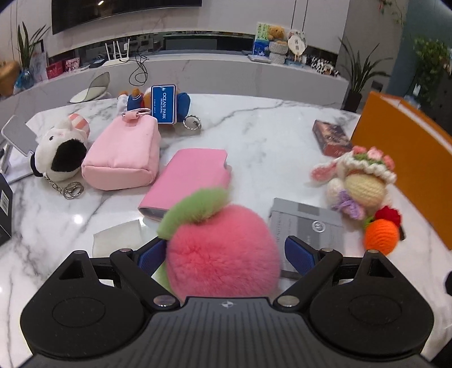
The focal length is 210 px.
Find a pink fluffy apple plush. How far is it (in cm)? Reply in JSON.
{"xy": [222, 250], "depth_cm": 12.0}
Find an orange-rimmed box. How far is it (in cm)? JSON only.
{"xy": [389, 124], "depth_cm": 26.6}
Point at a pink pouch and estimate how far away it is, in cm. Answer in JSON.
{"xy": [123, 158], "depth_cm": 20.8}
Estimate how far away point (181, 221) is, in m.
0.13
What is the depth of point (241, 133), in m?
0.34
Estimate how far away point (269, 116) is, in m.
0.40
